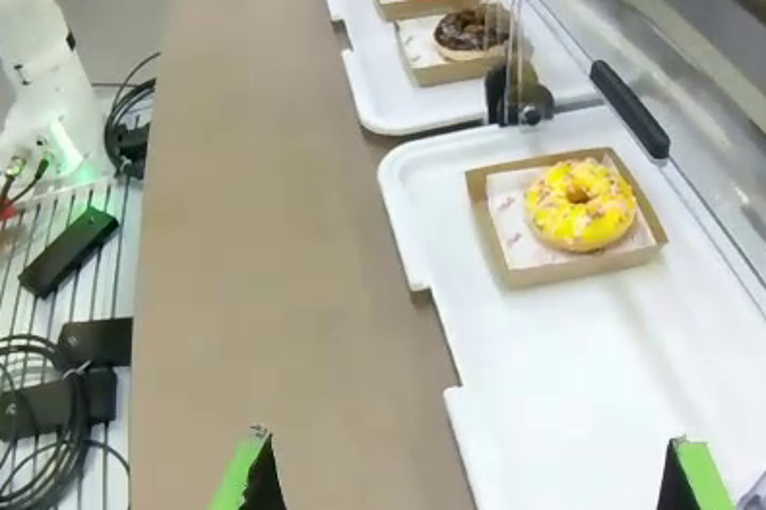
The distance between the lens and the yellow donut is 575 mm.
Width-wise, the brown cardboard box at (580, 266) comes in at 145 mm.
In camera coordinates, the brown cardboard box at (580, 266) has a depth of 558 mm.
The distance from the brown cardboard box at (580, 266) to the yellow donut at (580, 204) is 54 mm.
